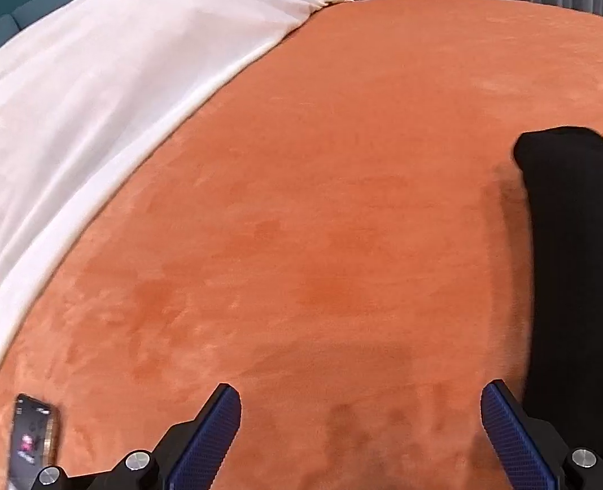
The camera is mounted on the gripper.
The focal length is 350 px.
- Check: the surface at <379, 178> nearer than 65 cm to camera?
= yes
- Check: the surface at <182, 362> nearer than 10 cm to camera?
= no
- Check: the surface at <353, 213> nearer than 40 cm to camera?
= yes
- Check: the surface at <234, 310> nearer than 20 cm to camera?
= no
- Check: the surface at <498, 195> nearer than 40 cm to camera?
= yes
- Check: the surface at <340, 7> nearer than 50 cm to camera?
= no
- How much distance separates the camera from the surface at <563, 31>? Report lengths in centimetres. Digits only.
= 61.6
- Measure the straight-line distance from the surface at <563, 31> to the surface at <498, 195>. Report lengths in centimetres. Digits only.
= 83.6
